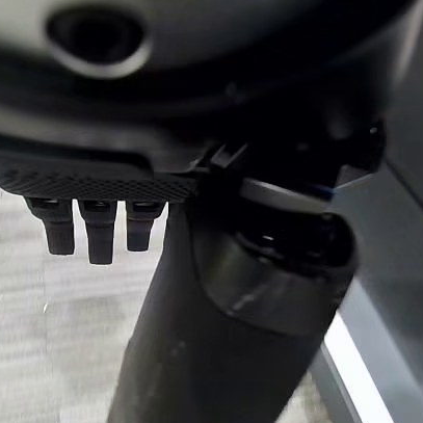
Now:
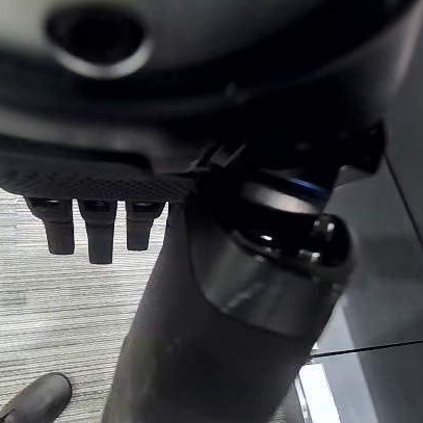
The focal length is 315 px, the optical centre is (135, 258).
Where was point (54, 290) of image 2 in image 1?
[90, 403]
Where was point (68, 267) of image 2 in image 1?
[103, 374]
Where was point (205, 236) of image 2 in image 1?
on the gripper
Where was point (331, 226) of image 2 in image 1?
on the gripper
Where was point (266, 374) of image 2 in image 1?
on the gripper
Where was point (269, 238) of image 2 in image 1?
on the gripper
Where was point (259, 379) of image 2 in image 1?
on the gripper
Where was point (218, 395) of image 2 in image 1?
on the gripper
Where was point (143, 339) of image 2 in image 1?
on the gripper
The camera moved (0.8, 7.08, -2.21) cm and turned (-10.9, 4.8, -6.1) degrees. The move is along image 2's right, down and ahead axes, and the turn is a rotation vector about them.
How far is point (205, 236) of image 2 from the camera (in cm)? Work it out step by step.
Match in image 1: it moves with the camera, so can't triangulate
Depth ≈ 7.3 cm
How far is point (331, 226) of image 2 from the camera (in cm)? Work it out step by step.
Match in image 1: it moves with the camera, so can't triangulate
Depth ≈ 7.2 cm
